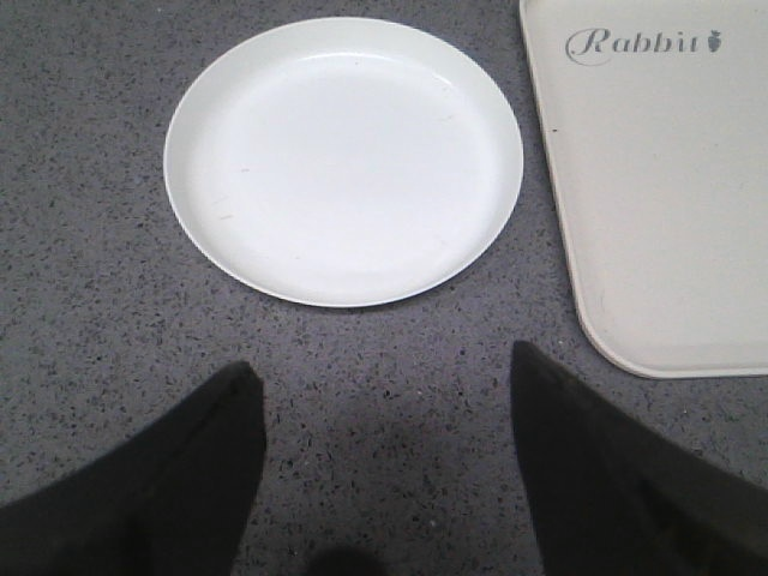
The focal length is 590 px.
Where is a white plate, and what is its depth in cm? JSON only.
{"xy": [345, 153], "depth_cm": 32.8}
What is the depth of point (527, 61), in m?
0.36
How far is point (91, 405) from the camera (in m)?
0.26
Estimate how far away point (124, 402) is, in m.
0.26
